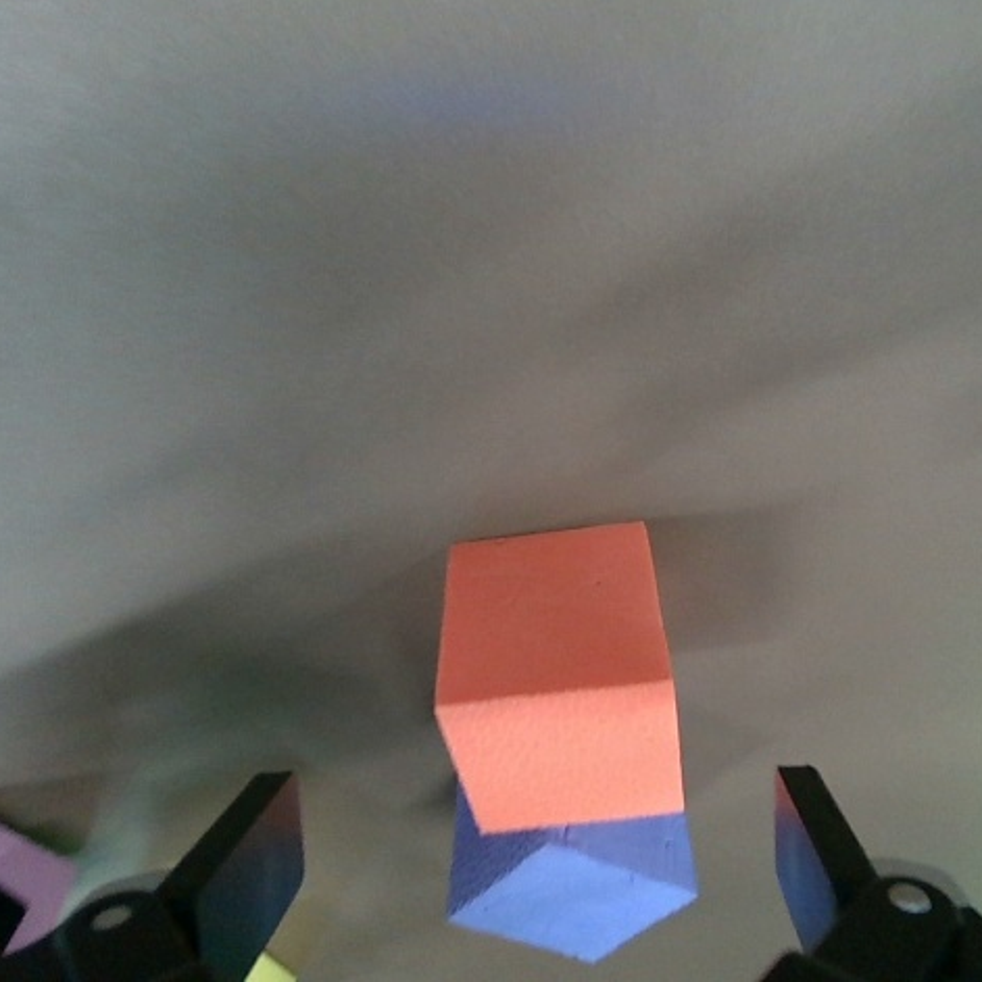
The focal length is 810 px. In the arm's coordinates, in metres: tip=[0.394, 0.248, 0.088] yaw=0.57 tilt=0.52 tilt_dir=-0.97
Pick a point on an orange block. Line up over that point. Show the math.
Orange block: pixel (555, 678)
Going straight down, the gripper lands at: (548, 501)
Error right in the image ≈ 0.002 m
Error up in the image ≈ -0.012 m
Image right, in the arm's axes = (cos(yaw), sin(yaw)) = (cos(0.57), sin(0.57)) = (0.842, 0.540)
Image up, in the arm's axes = (-sin(yaw), cos(yaw)) = (-0.540, 0.842)
Move = error right × image right + error up × image up = 0.002 × (0.842, 0.540) + (-0.012) × (-0.540, 0.842) = (0.008, -0.009) m
Target = tip + move = (0.394, 0.248) + (0.008, -0.009) = (0.402, 0.239) m
Distance to move = √(0.008² + (-0.009)²) = 0.012 m
Lined up before moving (within 0.02 m)? 0.012 < 0.02, so yes
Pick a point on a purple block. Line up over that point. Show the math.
Purple block: pixel (570, 889)
Going straight down, the gripper lands at: (548, 501)
Error right in the image ≈ 0.003 m
Error up in the image ≈ -0.111 m
Image right, in the arm's axes = (cos(yaw), sin(yaw)) = (cos(0.57), sin(0.57)) = (0.842, 0.540)
Image up, in the arm's axes = (-sin(yaw), cos(yaw)) = (-0.540, 0.842)
Move = error right × image right + error up × image up = 0.003 × (0.842, 0.540) + (-0.111) × (-0.540, 0.842) = (0.062, -0.092) m
Target = tip + move = (0.394, 0.248) + (0.062, -0.092) = (0.456, 0.156) m
Distance to move = √(0.062² + (-0.092)²) = 0.111 m
Lined up before moving (within 0.02 m)? 0.111 ≥ 0.02, so no
